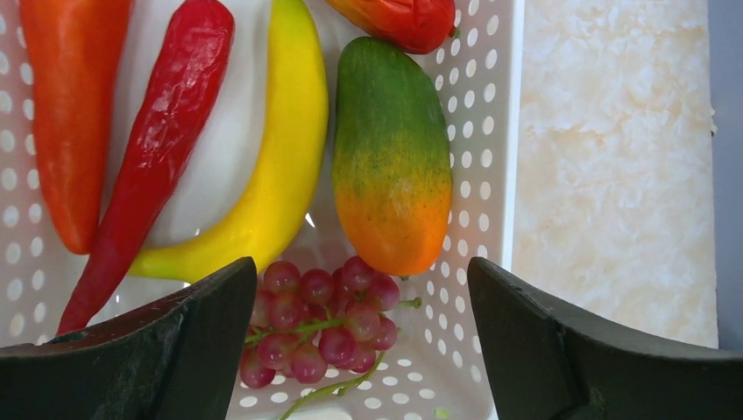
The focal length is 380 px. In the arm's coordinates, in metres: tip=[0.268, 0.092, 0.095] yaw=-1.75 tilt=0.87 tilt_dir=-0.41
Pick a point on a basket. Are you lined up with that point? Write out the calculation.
Basket: pixel (429, 381)
Going straight down, the gripper lands at: (328, 243)
Error right in the picture ≈ 0.047 m
Error up in the picture ≈ -0.069 m
Picture right, in the arm's axes = (cos(yaw), sin(yaw)) = (cos(-1.75), sin(-1.75)) = (-0.178, -0.984)
Picture up, in the arm's axes = (-sin(yaw), cos(yaw)) = (0.984, -0.178)
Move = error right × picture right + error up × picture up = 0.047 × (-0.178, -0.984) + (-0.069) × (0.984, -0.178) = (-0.076, -0.034) m
Target = tip + move = (0.268, 0.092) + (-0.076, -0.034) = (0.192, 0.058) m
Distance to move = √((-0.076)² + (-0.034)²) = 0.083 m
Lined up (within 0.02 m)? 0.083 ≥ 0.02, so no
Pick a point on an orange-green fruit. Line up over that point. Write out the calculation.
Orange-green fruit: pixel (391, 153)
Going straight down, the gripper lands at: (328, 243)
Error right in the picture ≈ 0.019 m
Error up in the picture ≈ 0.046 m
Picture right, in the arm's axes = (cos(yaw), sin(yaw)) = (cos(-1.75), sin(-1.75)) = (-0.178, -0.984)
Picture up, in the arm's axes = (-sin(yaw), cos(yaw)) = (0.984, -0.178)
Move = error right × picture right + error up × picture up = 0.019 × (-0.178, -0.984) + 0.046 × (0.984, -0.178) = (0.042, -0.027) m
Target = tip + move = (0.268, 0.092) + (0.042, -0.027) = (0.310, 0.065) m
Distance to move = √(0.042² + (-0.027)²) = 0.050 m
Lined up before the move (within 0.02 m)? 0.050 ≥ 0.02, so no
